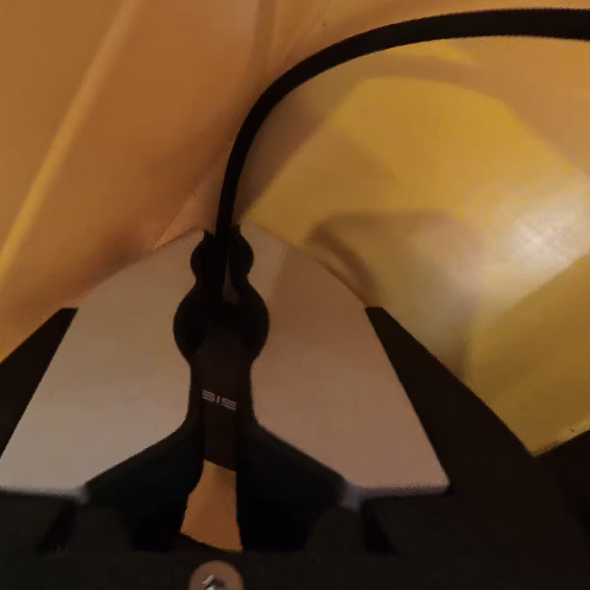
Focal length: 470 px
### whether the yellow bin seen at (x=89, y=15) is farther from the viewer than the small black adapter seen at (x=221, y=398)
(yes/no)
no

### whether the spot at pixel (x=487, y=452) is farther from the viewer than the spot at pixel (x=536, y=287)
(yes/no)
no

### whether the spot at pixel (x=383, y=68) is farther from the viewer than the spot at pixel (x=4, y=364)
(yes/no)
yes

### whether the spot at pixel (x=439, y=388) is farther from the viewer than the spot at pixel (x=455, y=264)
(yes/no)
no

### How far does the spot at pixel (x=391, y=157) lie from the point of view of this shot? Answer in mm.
roughly 127mm

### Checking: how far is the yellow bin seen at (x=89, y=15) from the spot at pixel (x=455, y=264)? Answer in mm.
roughly 113mm

